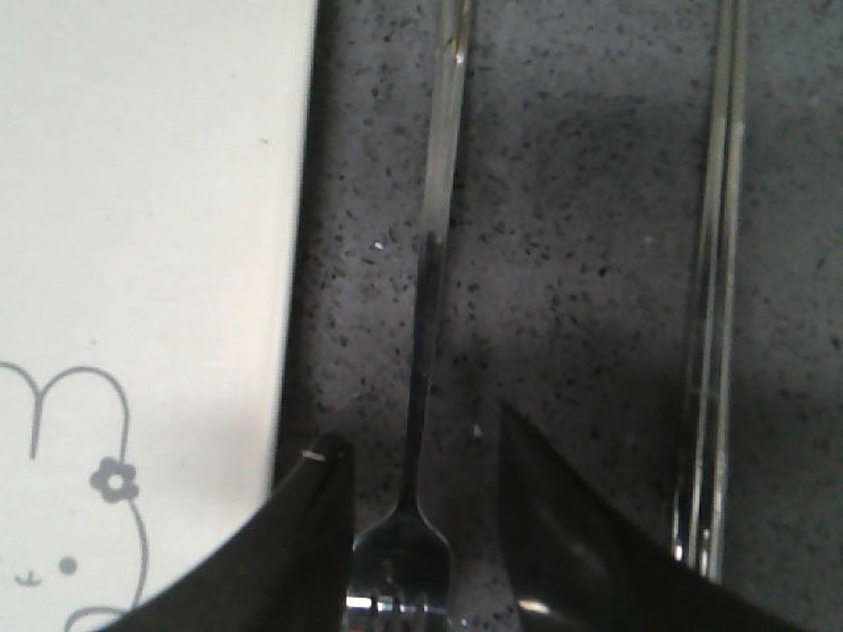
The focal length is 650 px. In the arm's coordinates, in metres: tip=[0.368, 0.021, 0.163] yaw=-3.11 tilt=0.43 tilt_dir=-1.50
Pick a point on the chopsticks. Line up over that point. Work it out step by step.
Chopsticks: pixel (715, 289)
Going straight down, the gripper lands at: (436, 439)
Offset right in the picture ≈ 0.073 m
Offset up in the picture ≈ 0.038 m
Picture right, in the arm's axes = (cos(yaw), sin(yaw)) = (cos(-3.11), sin(-3.11)) = (-1.000, -0.032)
Picture up, in the arm's axes = (-sin(yaw), cos(yaw)) = (0.032, -1.000)
Move = offset right · picture right + offset up · picture up = 0.073 · (-1.000, -0.032) + 0.038 · (0.032, -1.000) = (-0.072, -0.040) m
Goal = tip + move = (0.368, 0.021) + (-0.072, -0.040) = (0.296, -0.019) m
Length of the move = √((-0.072)² + (-0.040)²) = 0.082 m
Already lined up (within 0.02 m)? 0.082 ≥ 0.02, so no
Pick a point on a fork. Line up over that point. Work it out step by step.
Fork: pixel (427, 329)
Going straight down, the gripper lands at: (436, 439)
Offset right in the picture ≈ -0.001 m
Offset up in the picture ≈ 0.028 m
Picture right, in the arm's axes = (cos(yaw), sin(yaw)) = (cos(-3.11), sin(-3.11)) = (-1.000, -0.032)
Picture up, in the arm's axes = (-sin(yaw), cos(yaw)) = (0.032, -1.000)
Move = offset right · picture right + offset up · picture up = -0.001 · (-1.000, -0.032) + 0.028 · (0.032, -1.000) = (0.002, -0.028) m
Goal = tip + move = (0.368, 0.021) + (0.002, -0.028) = (0.370, -0.007) m
Length of the move = √(0.002² + (-0.028)²) = 0.028 m
Already lined up (within 0.02 m)? 0.028 ≥ 0.02, so no
